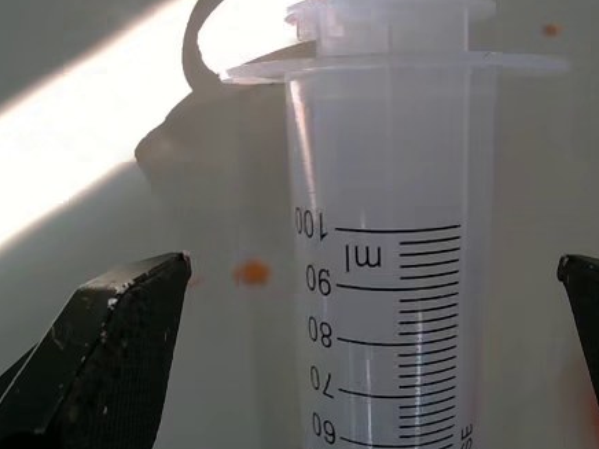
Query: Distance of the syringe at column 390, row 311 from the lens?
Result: Close to 9.4 cm.
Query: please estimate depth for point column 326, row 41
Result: That's 9.6 cm.
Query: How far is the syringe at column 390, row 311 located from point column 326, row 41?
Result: They're about 4.9 cm apart.
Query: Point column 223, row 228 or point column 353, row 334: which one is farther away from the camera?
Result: Point column 223, row 228 is further.
